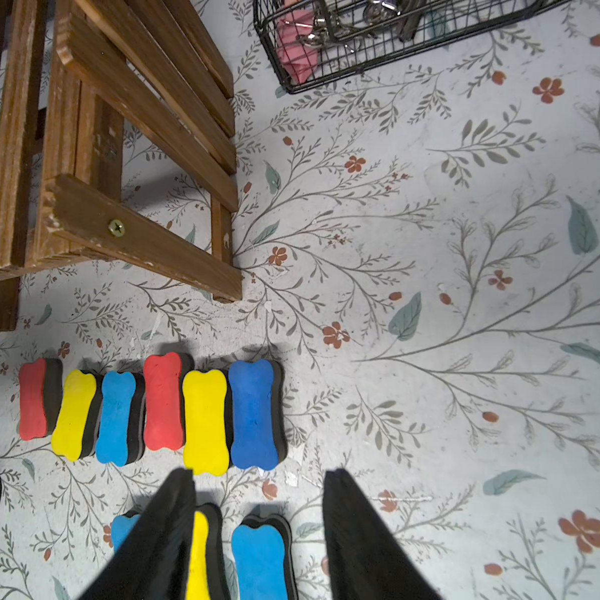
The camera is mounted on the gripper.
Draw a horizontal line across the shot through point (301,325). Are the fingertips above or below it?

In the shot, the fingertips are below point (301,325).

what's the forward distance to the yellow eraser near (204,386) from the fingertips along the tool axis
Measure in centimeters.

Approximately 14.1 centimeters.

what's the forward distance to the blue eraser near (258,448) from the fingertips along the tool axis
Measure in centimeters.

Approximately 10.3 centimeters.

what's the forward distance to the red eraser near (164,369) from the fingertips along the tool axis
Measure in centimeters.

Approximately 15.9 centimeters.

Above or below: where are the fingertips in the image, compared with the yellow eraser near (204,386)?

In the image, the fingertips are below the yellow eraser near (204,386).

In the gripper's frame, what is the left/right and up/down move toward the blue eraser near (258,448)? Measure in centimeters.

In the end effector's frame, pointing the fingers straight at the blue eraser near (258,448) calls for a shift of 0.4 centimeters left and 10.8 centimeters down.

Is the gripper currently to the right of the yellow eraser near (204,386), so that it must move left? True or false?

true

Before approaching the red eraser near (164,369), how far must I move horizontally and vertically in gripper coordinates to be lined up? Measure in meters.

In the gripper frame, pointing the fingers straight at the red eraser near (164,369) calls for a shift of 0.081 meters left and 0.088 meters down.

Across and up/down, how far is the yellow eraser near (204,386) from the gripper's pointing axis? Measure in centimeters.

It's 4.6 centimeters left and 8.8 centimeters down in the gripper's frame.

